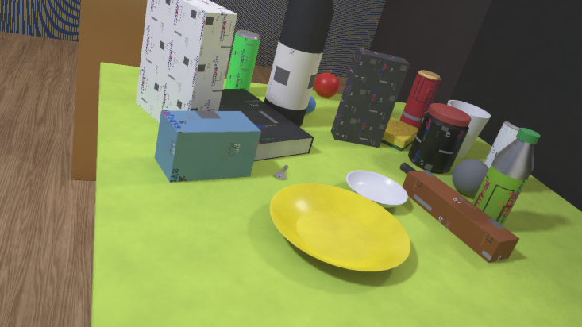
camera range to the sponge at x=398, y=134: 102.0 centimetres
estimated depth of point x=113, y=32: 194.3 centimetres
point x=374, y=137 depth: 98.3 centimetres
range to the box at x=206, y=144: 68.0 centimetres
distance camera to the can at x=420, y=98: 110.5 centimetres
distance from camera to point x=429, y=226: 76.0 centimetres
more distant of point x=224, y=66 / point x=394, y=63: point x=394, y=63
point x=425, y=227 depth: 75.4 centimetres
